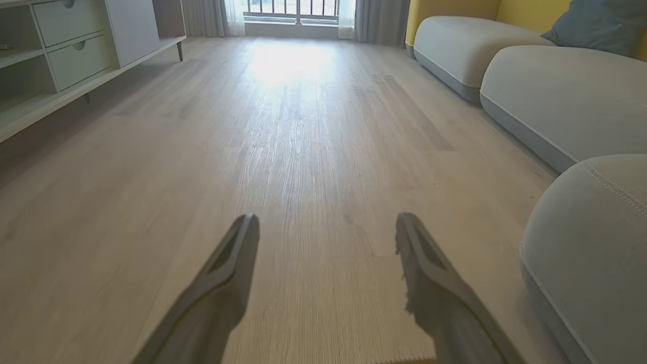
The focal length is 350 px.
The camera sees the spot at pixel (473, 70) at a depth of 1.69 metres.
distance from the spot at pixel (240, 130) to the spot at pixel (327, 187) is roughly 0.54 metres
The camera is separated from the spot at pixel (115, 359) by 0.60 metres.
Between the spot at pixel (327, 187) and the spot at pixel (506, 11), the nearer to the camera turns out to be the spot at pixel (327, 187).
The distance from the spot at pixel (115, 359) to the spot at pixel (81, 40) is 1.18 metres.
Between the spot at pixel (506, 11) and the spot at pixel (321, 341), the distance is 2.55 metres.
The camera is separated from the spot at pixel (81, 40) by 1.27 metres.
